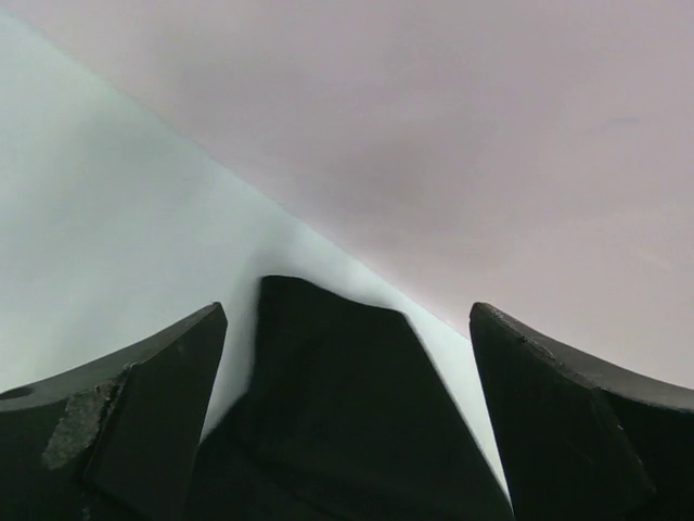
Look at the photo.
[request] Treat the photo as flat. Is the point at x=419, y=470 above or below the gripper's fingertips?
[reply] below
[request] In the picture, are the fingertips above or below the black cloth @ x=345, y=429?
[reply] above
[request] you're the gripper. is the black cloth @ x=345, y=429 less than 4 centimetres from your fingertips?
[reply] no
